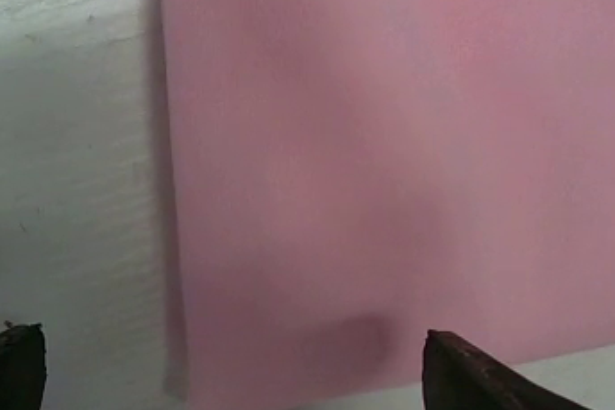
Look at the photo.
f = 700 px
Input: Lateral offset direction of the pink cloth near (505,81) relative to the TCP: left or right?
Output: right
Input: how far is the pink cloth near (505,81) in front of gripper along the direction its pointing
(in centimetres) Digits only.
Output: 7.3
